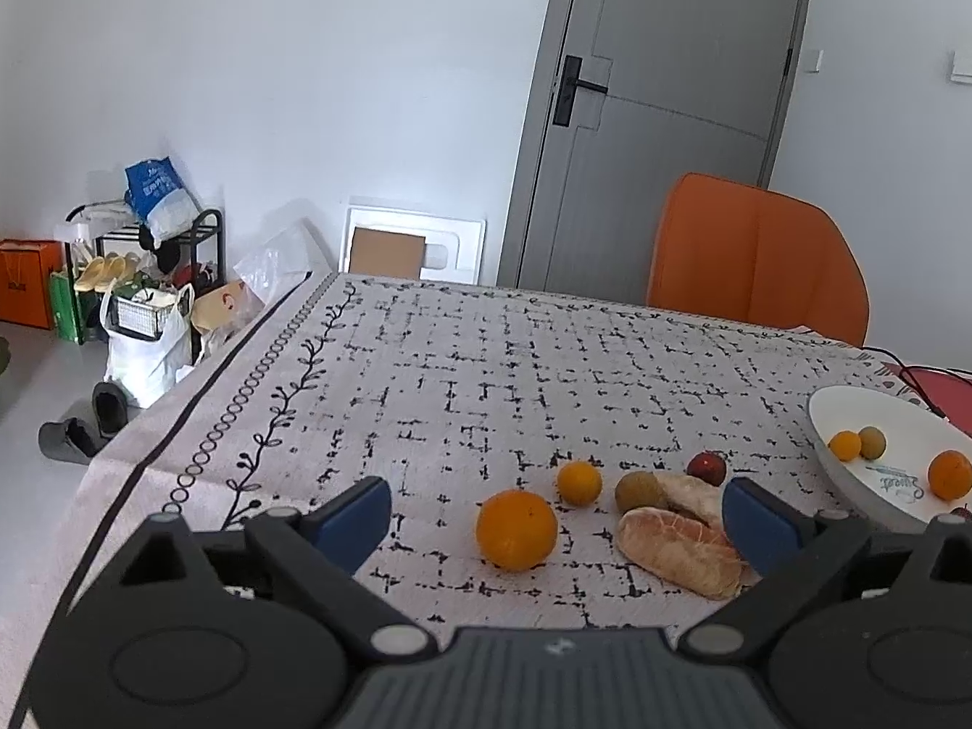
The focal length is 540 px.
If a cloth is pulled across the picture starting from the left edge, which gets covered first: the small orange fruit at (952, 473) or the large orange at (517, 526)?
[a] the small orange fruit
[b] the large orange
[b]
Would a hand coming straight in from the right edge of the frame pass the large orange at (517, 526)'s horizontal position before reaching the small orange fruit at (952, 473)'s?
[a] no
[b] yes
[a]
Which half of the picture (left or right) would you mask so that the red fruit at (707, 467) disappears?
[a] right
[b] left
[a]
